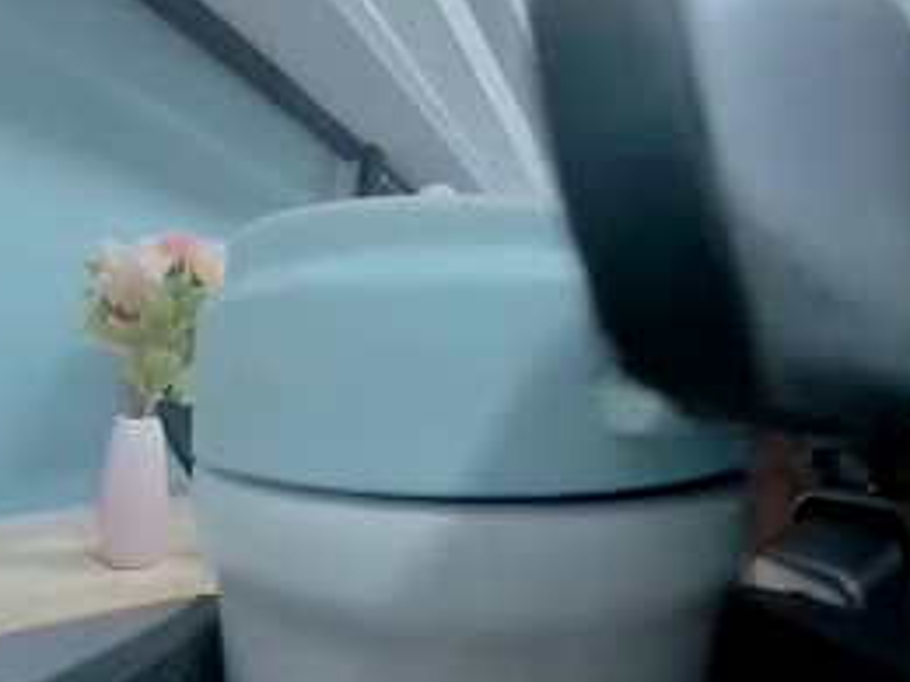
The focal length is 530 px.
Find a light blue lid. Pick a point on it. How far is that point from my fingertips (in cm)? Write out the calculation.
Where the fingertips would meet: pixel (495, 592), depth ~ 11.0 cm
Light blue lid: pixel (404, 347), depth ~ 4.8 cm
Forward = object depth - fingertip depth = 4.8 - 11.0 = -6.2 cm
Right of the fingertips ~ -1.3 cm
Down from the fingertips ~ -5.4 cm
Straight-line distance = sqrt(forward**2 + right**2 + down**2) = sqrt((-6.2)**2 + (-1.3)**2 + (-5.4)**2) = 8.3 cm
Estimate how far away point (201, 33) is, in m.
1.10
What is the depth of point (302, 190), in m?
1.57
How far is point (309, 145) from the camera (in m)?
1.60
